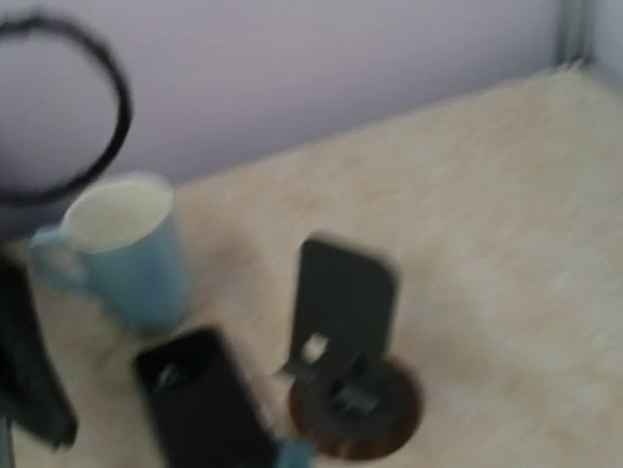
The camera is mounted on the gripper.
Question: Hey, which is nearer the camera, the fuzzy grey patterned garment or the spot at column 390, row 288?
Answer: no fuzzy grey patterned garment in view

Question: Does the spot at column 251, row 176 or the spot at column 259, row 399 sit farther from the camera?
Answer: the spot at column 251, row 176

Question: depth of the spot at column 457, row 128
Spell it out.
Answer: seventy-three centimetres

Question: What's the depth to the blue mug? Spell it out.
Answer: forty-seven centimetres

